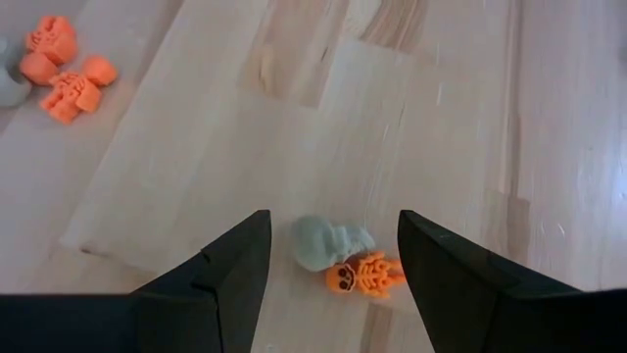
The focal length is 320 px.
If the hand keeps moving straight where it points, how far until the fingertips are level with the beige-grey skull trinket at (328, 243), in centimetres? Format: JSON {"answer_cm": 1}
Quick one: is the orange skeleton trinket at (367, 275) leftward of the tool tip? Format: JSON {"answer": false}
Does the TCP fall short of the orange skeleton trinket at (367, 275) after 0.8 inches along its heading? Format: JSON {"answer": false}
